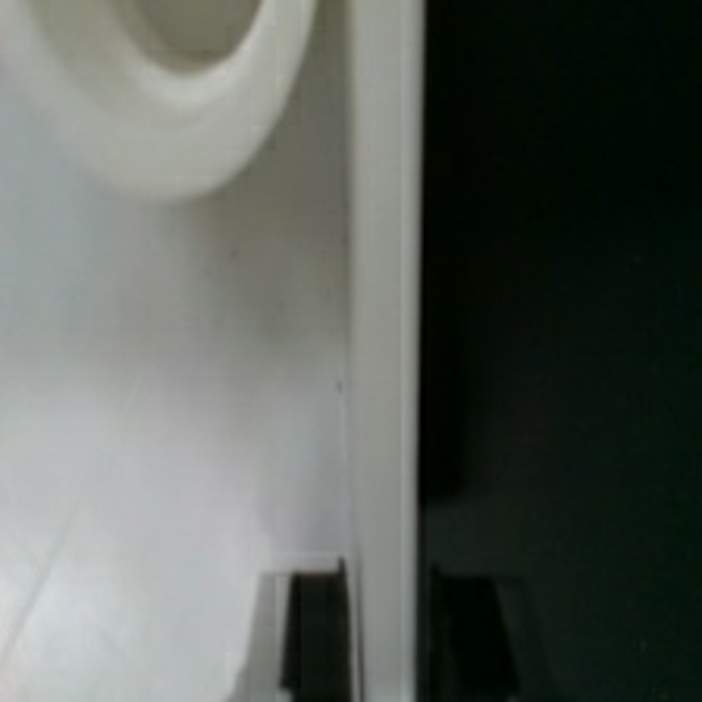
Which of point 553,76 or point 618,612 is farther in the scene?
point 618,612

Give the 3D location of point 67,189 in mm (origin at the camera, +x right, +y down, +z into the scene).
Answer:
(-51, -16, 89)

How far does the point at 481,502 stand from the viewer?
0.105 meters

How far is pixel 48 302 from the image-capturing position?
0.304 feet

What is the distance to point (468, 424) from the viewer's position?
0.333 ft

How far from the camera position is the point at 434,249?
0.093m

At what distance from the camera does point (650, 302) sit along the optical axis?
99mm

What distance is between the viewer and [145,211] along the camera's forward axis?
9.0 cm

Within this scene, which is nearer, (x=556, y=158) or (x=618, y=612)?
(x=556, y=158)

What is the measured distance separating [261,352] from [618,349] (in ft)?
0.235

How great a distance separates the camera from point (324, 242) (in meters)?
0.094

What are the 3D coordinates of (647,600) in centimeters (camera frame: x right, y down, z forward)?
(6.7, 3.3, 11.4)

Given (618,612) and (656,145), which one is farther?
(618,612)

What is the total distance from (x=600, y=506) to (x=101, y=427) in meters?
0.104

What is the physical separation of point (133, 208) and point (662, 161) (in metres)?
0.098

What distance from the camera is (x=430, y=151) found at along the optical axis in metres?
0.090

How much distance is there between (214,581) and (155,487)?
0.057ft

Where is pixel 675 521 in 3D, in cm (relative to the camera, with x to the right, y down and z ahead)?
(7.1, 2.2, 11.0)

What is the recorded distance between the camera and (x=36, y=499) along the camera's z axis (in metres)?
0.101

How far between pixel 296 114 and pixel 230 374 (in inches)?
1.24

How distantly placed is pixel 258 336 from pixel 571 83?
6.4cm
